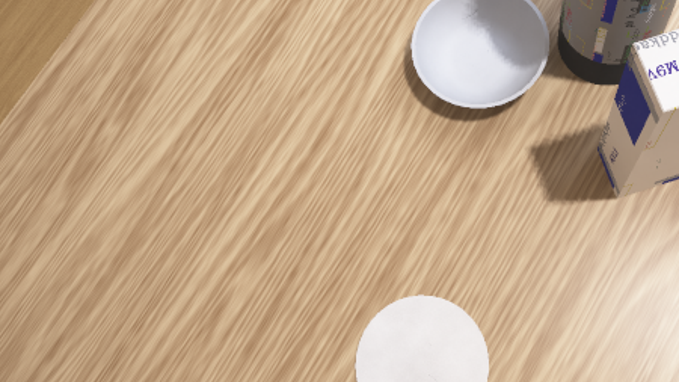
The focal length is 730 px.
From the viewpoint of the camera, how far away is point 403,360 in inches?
20.44

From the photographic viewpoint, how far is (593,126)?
532 millimetres

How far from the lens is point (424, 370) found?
1.686 ft

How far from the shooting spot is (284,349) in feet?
1.791

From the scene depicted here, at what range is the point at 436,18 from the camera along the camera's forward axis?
1.844 feet

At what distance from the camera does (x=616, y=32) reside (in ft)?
1.488

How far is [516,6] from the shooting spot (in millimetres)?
547

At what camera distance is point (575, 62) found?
0.526 meters

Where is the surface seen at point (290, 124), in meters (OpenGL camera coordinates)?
(-0.038, 0.054, -0.591)

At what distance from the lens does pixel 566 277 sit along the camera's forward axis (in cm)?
51.0
